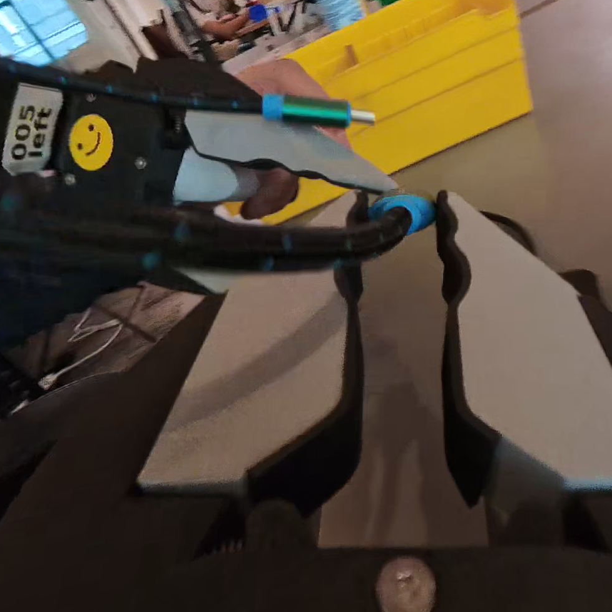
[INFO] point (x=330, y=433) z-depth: 7.3 cm
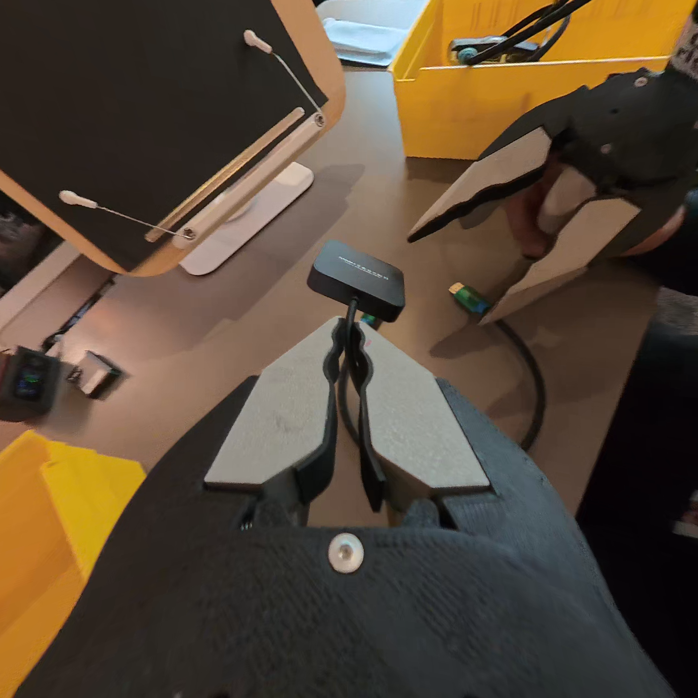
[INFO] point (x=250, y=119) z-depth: 30.0 cm
